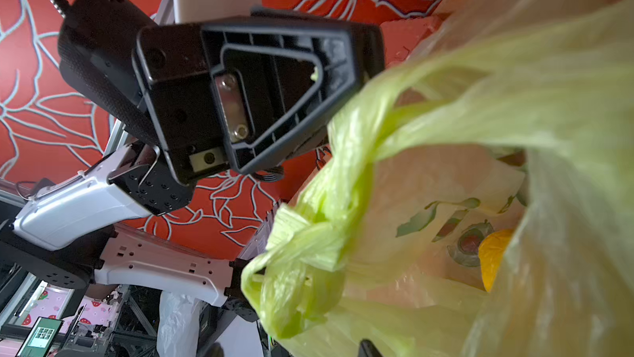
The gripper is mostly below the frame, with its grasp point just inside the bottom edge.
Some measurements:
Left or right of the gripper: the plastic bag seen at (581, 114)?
Right.
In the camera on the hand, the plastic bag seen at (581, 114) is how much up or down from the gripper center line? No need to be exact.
8 cm up.
